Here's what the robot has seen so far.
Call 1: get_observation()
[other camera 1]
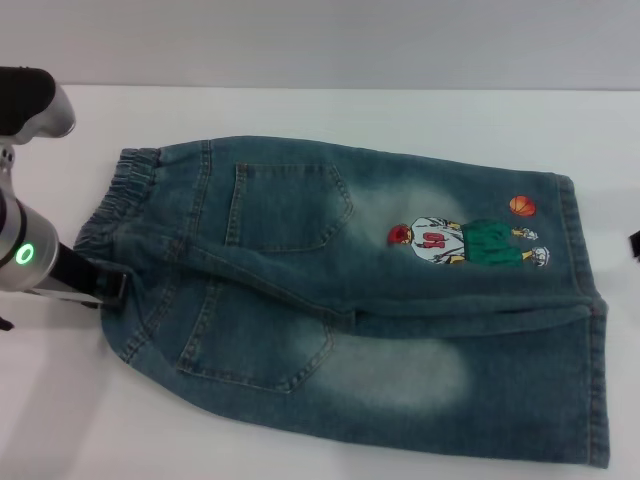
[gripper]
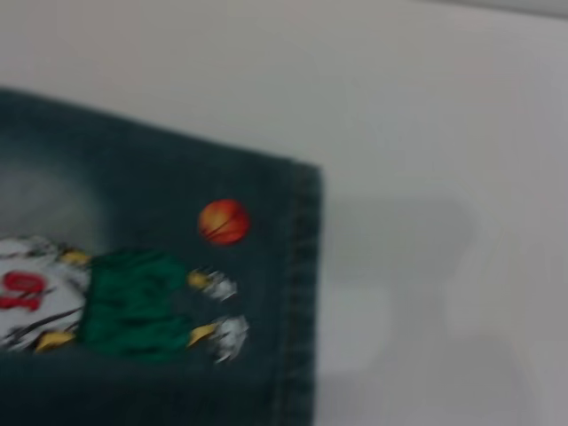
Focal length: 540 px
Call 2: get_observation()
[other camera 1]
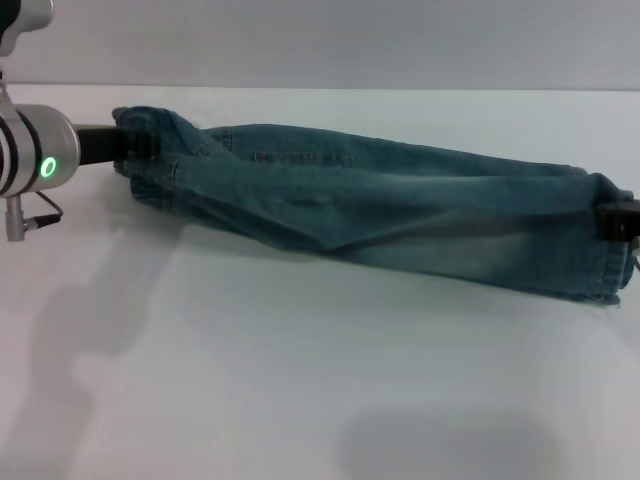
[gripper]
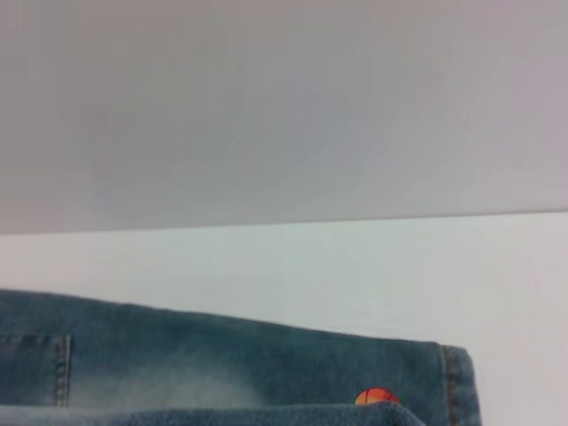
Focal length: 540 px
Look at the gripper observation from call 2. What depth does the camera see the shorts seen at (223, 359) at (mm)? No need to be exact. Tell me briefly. Estimated at 368 millimeters.
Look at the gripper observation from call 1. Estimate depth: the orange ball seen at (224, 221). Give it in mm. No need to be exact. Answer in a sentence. It's 314 millimeters away.
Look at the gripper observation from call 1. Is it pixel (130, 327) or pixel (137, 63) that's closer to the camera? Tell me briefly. Going with pixel (130, 327).
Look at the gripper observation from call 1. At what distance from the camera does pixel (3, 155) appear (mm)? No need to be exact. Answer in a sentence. I'd say 311 millimeters.
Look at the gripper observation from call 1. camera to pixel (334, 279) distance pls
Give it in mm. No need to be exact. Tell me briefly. Close to 311 millimeters.
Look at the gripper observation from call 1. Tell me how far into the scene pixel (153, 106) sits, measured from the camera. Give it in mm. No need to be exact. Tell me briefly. Depth: 343 millimeters.
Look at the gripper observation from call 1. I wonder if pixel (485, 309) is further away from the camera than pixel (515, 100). Nope
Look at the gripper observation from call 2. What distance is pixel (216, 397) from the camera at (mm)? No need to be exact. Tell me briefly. About 357 millimeters.
